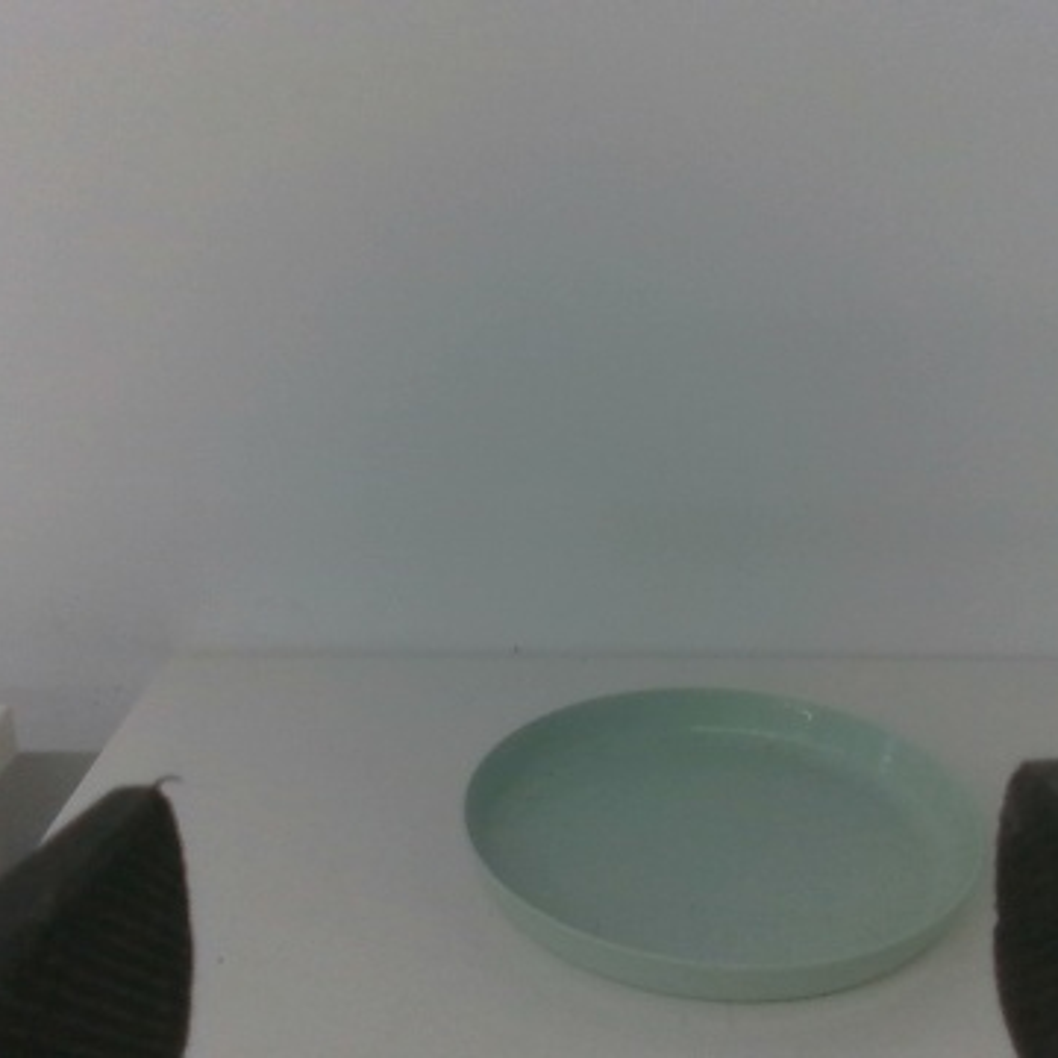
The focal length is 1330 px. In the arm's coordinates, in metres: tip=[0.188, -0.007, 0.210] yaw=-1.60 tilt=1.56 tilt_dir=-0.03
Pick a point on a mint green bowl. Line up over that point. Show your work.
Mint green bowl: at (721, 839)
Where the gripper would land: below the image
Offset right in the image ≈ 0.067 m
Offset up in the image ≈ 0.325 m
Image right, in the arm's axes = (cos(yaw), sin(yaw)) = (cos(-1.60), sin(-1.60)) = (-0.029, -1.000)
Image up, in the arm's axes = (-sin(yaw), cos(yaw)) = (1.000, -0.029)
Move = offset right × image right + offset up × image up = 0.067 × (-0.029, -1.000) + 0.325 × (1.000, -0.029) = (0.323, -0.076) m
Target = tip + move = (0.188, -0.007) + (0.323, -0.076) = (0.511, -0.083) m
Distance to move = √(0.323² + (-0.076)²) = 0.332 m
Lined up to begin with (within 0.02 m)? 0.332 ≥ 0.02, so no
